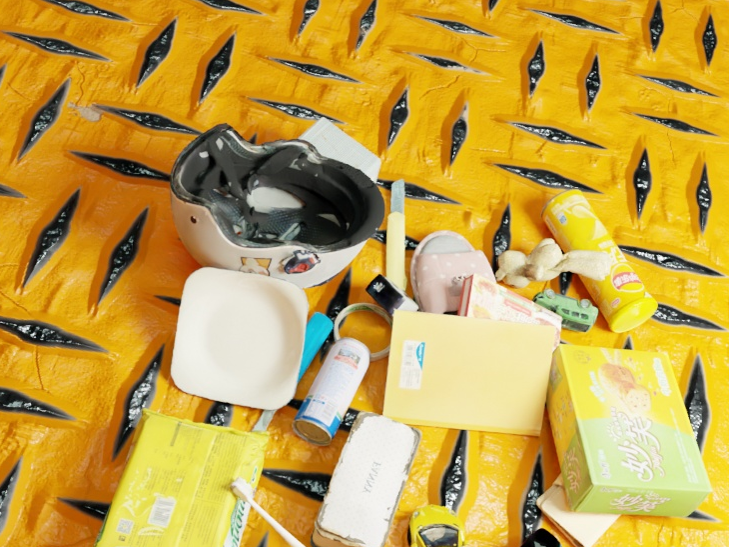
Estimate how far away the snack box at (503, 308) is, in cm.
120.4
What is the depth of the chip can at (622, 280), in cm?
130.3
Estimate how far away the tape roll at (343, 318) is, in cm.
121.8
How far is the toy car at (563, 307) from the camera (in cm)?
126.2
